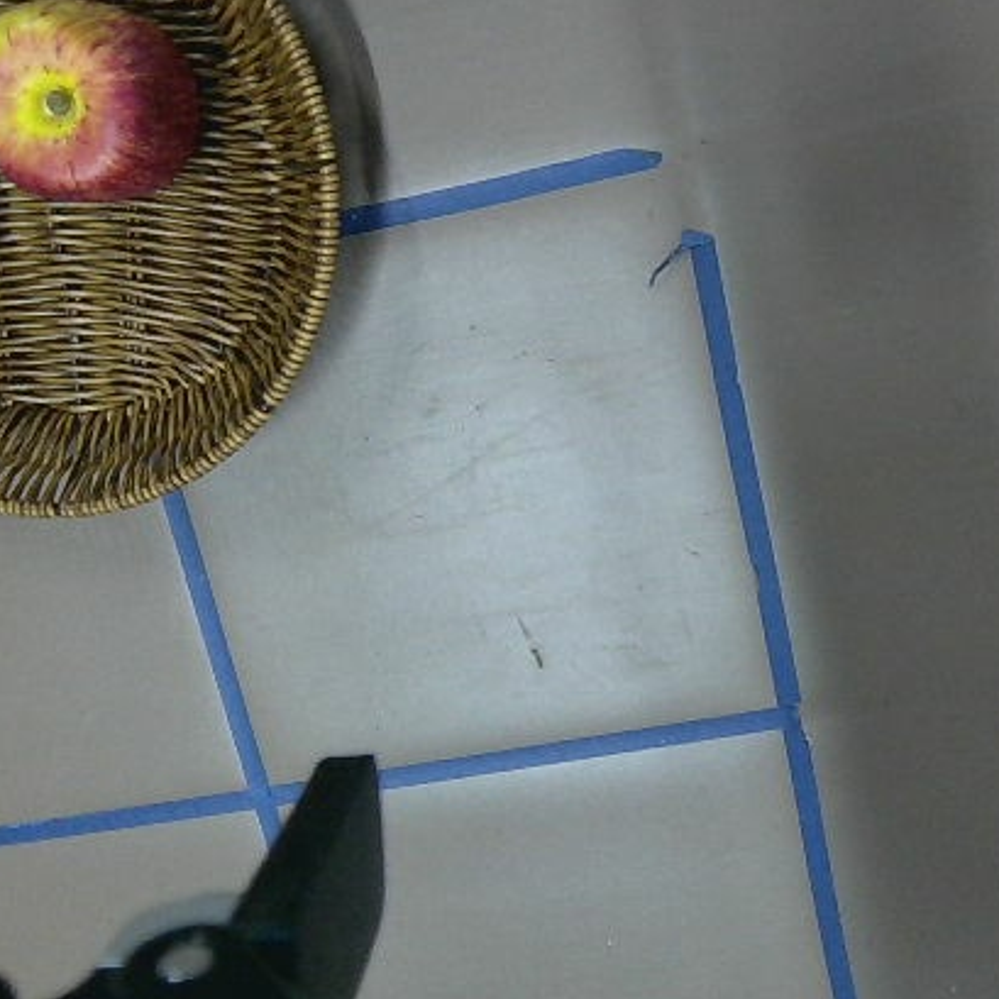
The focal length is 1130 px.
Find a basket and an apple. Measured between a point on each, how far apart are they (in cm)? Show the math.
Basket: pixel (262, 321), depth: about 44.5 cm
Apple: pixel (86, 96), depth: about 37.4 cm
Offset in the image plane: about 7.7 cm
Depth offset = 44.5 - 37.4 = 7.1 cm
Total distance = sqrt(offset in the image plane^2 + depth offset^2) = sqrt(7.7^2 + 7.1^2) = 10.5 cm
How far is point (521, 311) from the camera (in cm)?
44.6
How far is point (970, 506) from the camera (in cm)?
44.9
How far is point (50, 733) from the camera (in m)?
0.50
